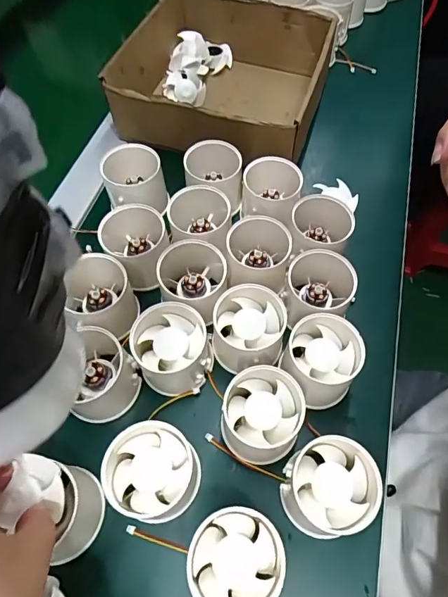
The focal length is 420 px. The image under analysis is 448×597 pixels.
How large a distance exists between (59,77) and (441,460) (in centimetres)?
133.3

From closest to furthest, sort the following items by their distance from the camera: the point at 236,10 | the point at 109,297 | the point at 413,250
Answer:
the point at 109,297
the point at 236,10
the point at 413,250

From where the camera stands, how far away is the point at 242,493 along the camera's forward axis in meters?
0.287

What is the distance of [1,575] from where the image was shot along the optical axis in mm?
157

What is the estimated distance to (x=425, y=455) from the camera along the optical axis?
39.5 cm

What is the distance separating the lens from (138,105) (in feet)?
1.304

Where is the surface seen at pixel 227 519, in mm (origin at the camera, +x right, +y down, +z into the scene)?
(2, 127, 247)

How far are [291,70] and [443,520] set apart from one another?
0.504 m

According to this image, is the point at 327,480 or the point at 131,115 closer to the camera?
the point at 327,480

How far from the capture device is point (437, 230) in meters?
1.051

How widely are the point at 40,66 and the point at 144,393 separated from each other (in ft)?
4.006

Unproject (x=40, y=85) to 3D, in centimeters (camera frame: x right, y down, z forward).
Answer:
(-53.5, -62.5, 123.7)

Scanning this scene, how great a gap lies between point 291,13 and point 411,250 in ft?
2.664

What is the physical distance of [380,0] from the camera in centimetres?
56.5

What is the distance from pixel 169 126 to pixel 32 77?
1058 millimetres

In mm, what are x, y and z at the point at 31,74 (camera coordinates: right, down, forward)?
(-547, -642, 1206)

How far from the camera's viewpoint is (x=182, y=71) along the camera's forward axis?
1.490 feet

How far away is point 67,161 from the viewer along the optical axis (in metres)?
1.462

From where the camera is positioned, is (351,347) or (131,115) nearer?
(351,347)

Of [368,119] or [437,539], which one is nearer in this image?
[437,539]

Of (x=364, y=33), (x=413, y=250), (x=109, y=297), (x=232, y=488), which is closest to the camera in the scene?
(x=232, y=488)

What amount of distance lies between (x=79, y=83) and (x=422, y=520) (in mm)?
1338

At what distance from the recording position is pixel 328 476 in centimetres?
25.3
